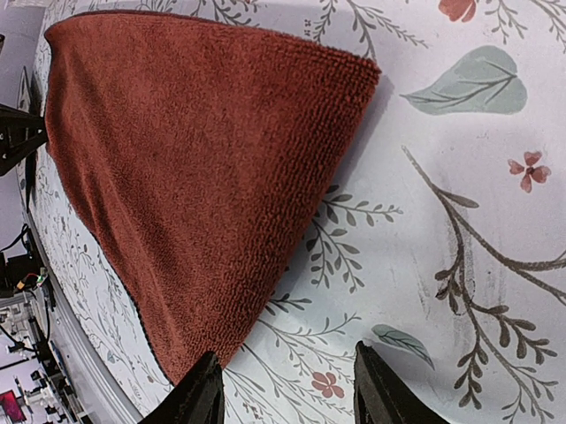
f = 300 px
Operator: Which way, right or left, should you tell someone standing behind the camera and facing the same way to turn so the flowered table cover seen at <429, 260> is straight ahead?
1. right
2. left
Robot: 1.
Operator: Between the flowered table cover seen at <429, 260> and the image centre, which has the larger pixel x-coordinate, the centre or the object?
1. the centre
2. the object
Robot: 2.
